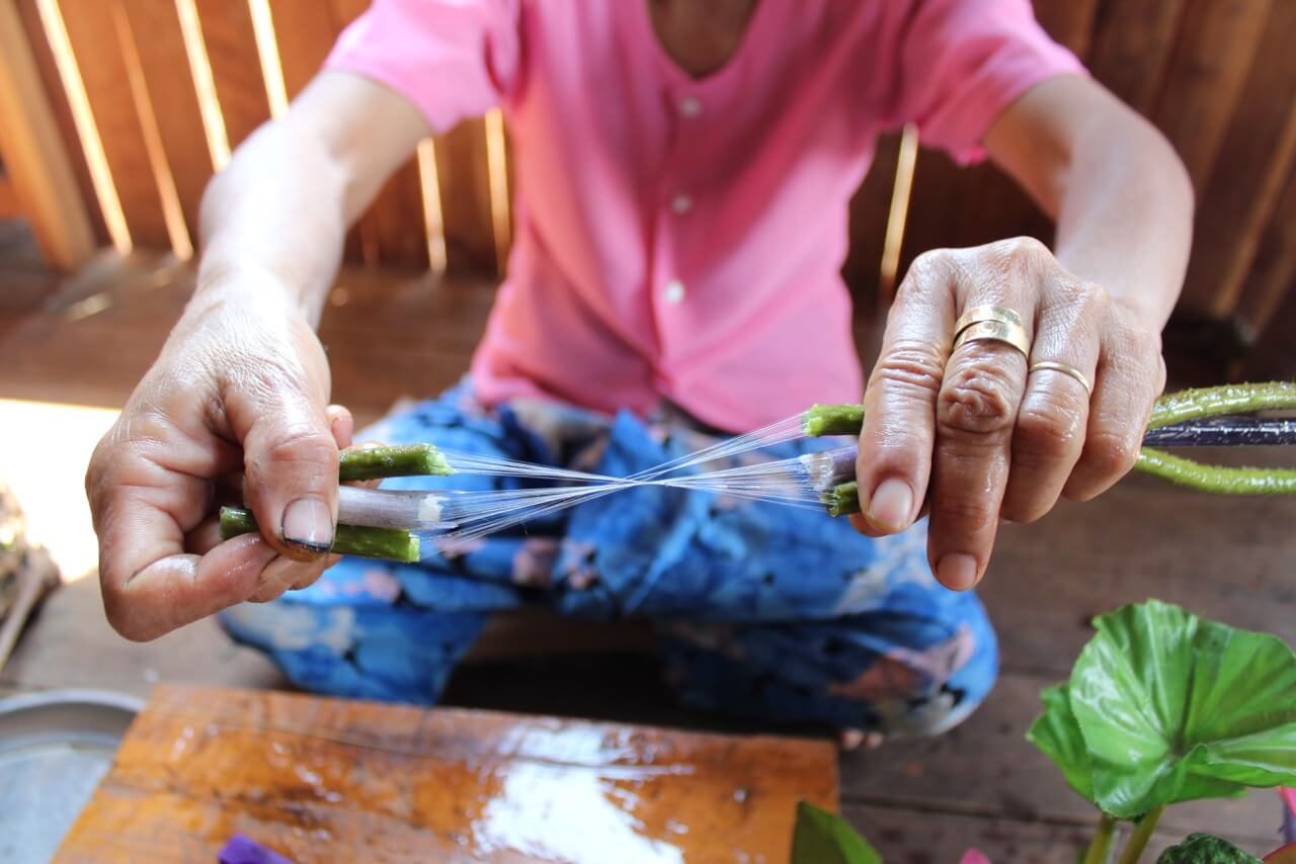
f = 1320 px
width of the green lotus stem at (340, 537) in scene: 0.8 cm
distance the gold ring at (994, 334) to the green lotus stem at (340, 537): 20.9 cm
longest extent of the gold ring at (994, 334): 1.9 cm
